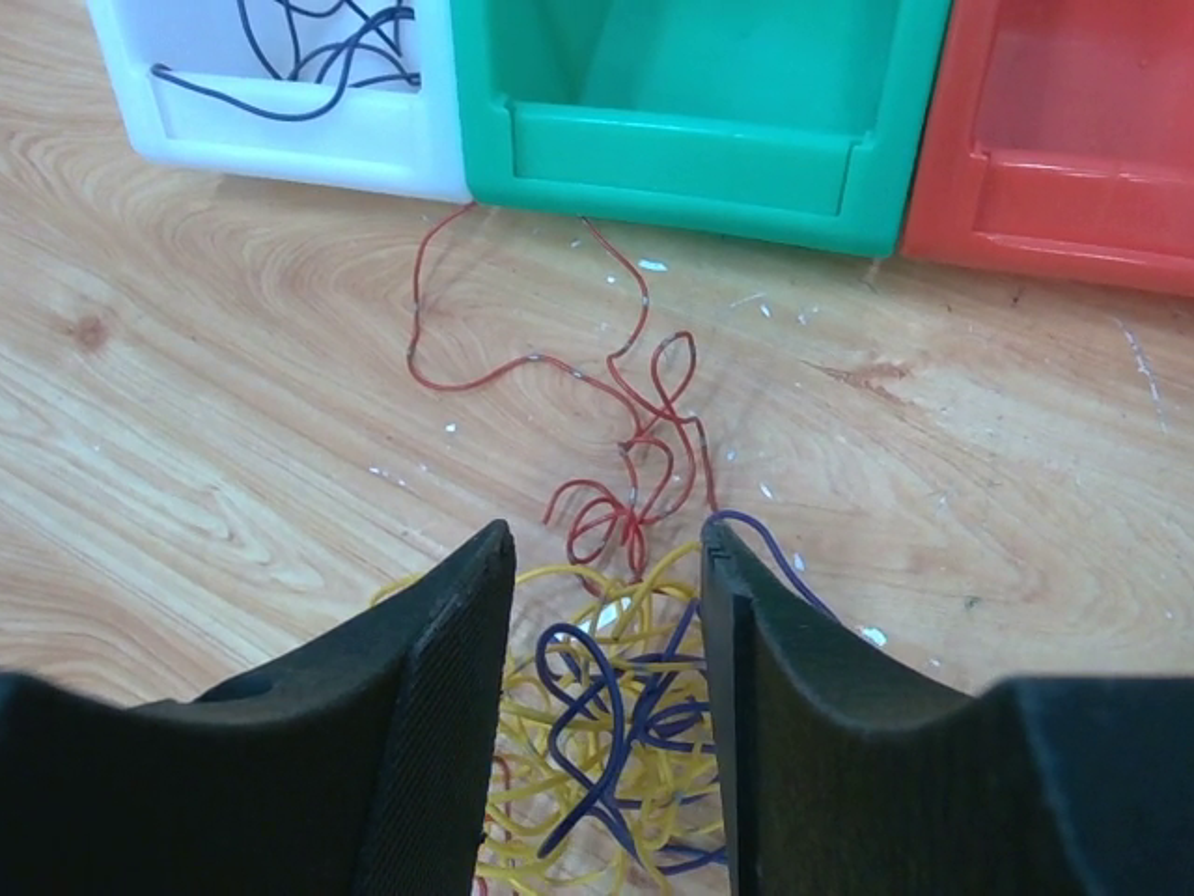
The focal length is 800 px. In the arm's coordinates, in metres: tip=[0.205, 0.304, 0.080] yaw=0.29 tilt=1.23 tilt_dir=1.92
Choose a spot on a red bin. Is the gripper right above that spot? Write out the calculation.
Red bin: pixel (1185, 144)
Going straight down, the gripper lands at: (664, 606)
Gap right in the picture ≈ 0.154 m
Gap up in the picture ≈ 0.126 m
Picture right, in the arm's axes = (cos(yaw), sin(yaw)) = (cos(0.29), sin(0.29)) = (0.958, 0.286)
Picture up, in the arm's axes = (-sin(yaw), cos(yaw)) = (-0.286, 0.958)
Move = gap right × picture right + gap up × picture up = 0.154 × (0.958, 0.286) + 0.126 × (-0.286, 0.958) = (0.111, 0.165) m
Target = tip + move = (0.205, 0.304) + (0.111, 0.165) = (0.316, 0.469) m
Length of the move = √(0.111² + 0.165²) = 0.199 m
Lined up (within 0.02 m)? 0.199 ≥ 0.02, so no
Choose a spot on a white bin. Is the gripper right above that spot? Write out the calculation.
White bin: pixel (383, 144)
Going straight down, the gripper lands at: (664, 606)
Gap right in the picture ≈ -0.074 m
Gap up in the picture ≈ 0.126 m
Picture right, in the arm's axes = (cos(yaw), sin(yaw)) = (cos(0.29), sin(0.29)) = (0.958, 0.286)
Picture up, in the arm's axes = (-sin(yaw), cos(yaw)) = (-0.286, 0.958)
Move = gap right × picture right + gap up × picture up = -0.074 × (0.958, 0.286) + 0.126 × (-0.286, 0.958) = (-0.107, 0.100) m
Target = tip + move = (0.205, 0.304) + (-0.107, 0.100) = (0.098, 0.404) m
Length of the move = √((-0.107)² + 0.100²) = 0.146 m
Lined up (within 0.02 m)? 0.146 ≥ 0.02, so no
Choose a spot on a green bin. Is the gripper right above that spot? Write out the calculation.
Green bin: pixel (773, 70)
Going straight down, the gripper lands at: (664, 606)
Gap right in the picture ≈ 0.039 m
Gap up in the picture ≈ 0.171 m
Picture right, in the arm's axes = (cos(yaw), sin(yaw)) = (cos(0.29), sin(0.29)) = (0.958, 0.286)
Picture up, in the arm's axes = (-sin(yaw), cos(yaw)) = (-0.286, 0.958)
Move = gap right × picture right + gap up × picture up = 0.039 × (0.958, 0.286) + 0.171 × (-0.286, 0.958) = (-0.012, 0.175) m
Target = tip + move = (0.205, 0.304) + (-0.012, 0.175) = (0.193, 0.479) m
Length of the move = √((-0.012)² + 0.175²) = 0.175 m
Lined up (within 0.02 m)? 0.175 ≥ 0.02, so no
